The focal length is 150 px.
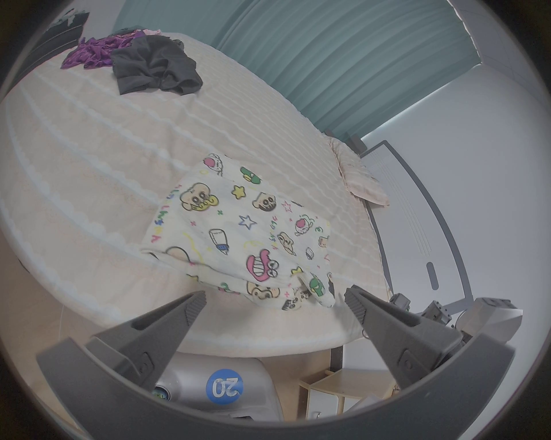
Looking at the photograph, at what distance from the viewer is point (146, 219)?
0.15 m

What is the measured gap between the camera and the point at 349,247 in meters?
0.51

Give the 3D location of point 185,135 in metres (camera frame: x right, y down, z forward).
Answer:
(-0.174, -0.166, 0.240)

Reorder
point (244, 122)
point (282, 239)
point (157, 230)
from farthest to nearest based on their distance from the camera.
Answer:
point (244, 122)
point (282, 239)
point (157, 230)

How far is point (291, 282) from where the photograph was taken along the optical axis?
0.22 meters

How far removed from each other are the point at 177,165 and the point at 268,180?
20.2cm

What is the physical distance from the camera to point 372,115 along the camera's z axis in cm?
122.6

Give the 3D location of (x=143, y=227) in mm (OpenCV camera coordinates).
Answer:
(-162, 9, 146)

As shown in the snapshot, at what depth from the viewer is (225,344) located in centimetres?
15.3

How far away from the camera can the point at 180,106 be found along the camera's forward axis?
0.26m

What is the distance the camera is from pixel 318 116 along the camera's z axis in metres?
1.34

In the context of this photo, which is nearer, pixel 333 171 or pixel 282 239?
pixel 282 239

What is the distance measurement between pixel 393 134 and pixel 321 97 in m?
0.80

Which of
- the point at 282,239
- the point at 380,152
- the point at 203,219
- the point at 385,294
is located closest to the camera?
the point at 203,219

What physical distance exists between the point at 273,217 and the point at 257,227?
0.149 ft

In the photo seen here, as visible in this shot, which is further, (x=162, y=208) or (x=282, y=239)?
(x=282, y=239)

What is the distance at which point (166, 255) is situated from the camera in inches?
5.55

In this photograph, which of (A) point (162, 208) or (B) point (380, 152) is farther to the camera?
(B) point (380, 152)

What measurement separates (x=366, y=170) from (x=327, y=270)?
1139 millimetres

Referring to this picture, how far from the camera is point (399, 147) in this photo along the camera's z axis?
997 millimetres

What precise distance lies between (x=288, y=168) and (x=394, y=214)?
89.1 centimetres

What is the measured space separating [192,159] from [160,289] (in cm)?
21.2

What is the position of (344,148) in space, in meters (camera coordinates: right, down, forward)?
(0.568, -0.593, 1.081)
